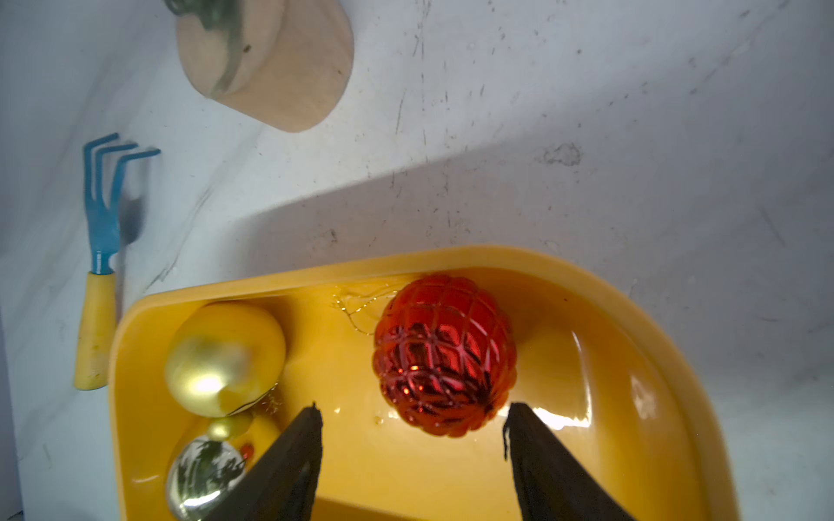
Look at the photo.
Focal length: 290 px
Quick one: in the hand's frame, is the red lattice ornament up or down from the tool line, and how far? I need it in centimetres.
Just 1.9 centimeters up.

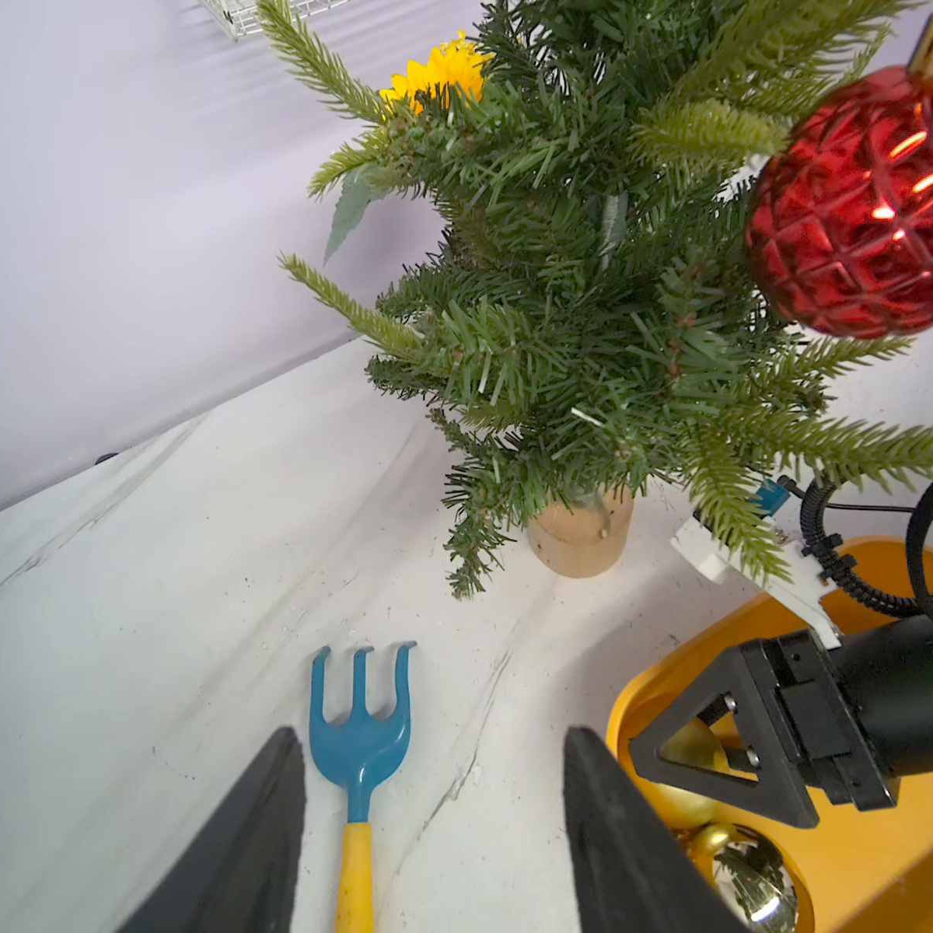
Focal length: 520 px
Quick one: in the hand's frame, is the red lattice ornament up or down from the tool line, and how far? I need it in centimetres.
Just 8.5 centimeters up.

